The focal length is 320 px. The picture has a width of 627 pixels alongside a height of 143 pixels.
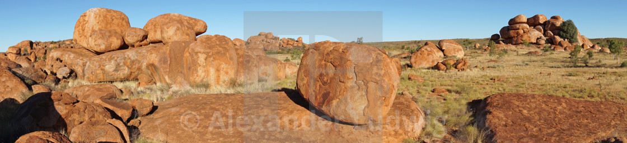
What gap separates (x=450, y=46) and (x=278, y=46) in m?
35.5

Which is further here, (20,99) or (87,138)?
(20,99)

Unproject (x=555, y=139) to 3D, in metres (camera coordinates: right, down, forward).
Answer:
(4.21, 1.18, 5.50)

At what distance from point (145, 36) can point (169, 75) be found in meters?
4.15

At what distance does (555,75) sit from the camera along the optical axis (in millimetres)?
15953

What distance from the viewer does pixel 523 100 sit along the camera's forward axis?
7.52m

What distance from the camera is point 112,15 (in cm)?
1471

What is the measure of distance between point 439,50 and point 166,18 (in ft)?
74.5

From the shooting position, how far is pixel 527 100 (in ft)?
24.5

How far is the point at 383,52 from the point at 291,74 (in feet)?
36.0

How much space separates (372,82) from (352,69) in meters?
0.44

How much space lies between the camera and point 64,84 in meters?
12.1

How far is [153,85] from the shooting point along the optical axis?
12148 mm

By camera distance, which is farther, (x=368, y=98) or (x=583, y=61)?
(x=583, y=61)

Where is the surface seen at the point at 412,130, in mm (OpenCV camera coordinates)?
(2019, 1200, 6430)

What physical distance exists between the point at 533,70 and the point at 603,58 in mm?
15122

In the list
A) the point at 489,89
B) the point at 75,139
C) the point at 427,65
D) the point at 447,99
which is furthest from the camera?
the point at 427,65

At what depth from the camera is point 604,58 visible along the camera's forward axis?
27.2m

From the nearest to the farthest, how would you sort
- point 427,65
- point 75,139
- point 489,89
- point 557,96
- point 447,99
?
point 75,139, point 557,96, point 447,99, point 489,89, point 427,65

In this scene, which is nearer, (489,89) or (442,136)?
(442,136)

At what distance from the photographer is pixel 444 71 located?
1900 centimetres

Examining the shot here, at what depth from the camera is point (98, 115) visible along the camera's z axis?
19.7ft

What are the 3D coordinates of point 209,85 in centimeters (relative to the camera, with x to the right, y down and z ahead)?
(-367, 48, 1117)
